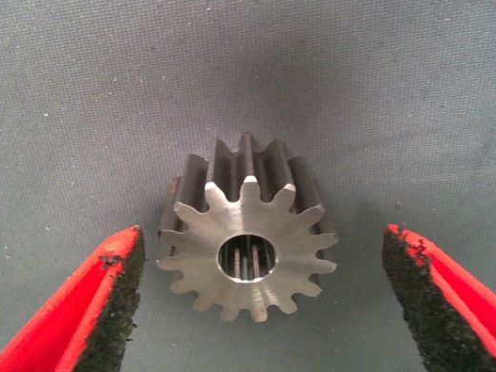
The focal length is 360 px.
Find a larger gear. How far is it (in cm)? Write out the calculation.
Pixel: (243, 233)
Endpoints: (160, 267), (319, 198)
Size in pixels = √((319 - 160)² + (267 - 198)²) = 173 px
Physical size ≈ 4.5 cm
Depth = focal length × physical size / size in pixels = 360 × 4.5 / 173 = 9.4 cm
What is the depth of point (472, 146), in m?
0.117
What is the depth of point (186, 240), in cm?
9.2
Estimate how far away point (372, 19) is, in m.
0.101
